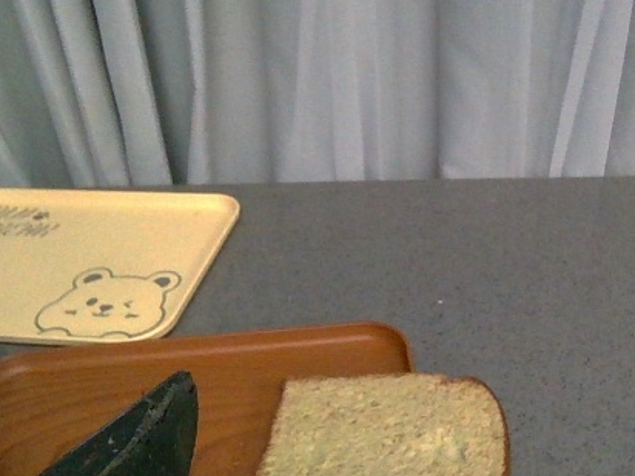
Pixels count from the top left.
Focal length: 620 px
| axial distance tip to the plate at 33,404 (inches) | 9.0 |
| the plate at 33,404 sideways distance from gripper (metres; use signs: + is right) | -0.258 |
